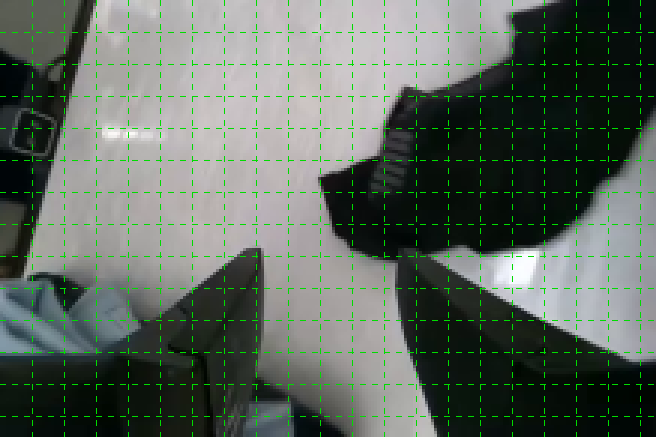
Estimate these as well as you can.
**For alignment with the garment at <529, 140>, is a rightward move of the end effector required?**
yes

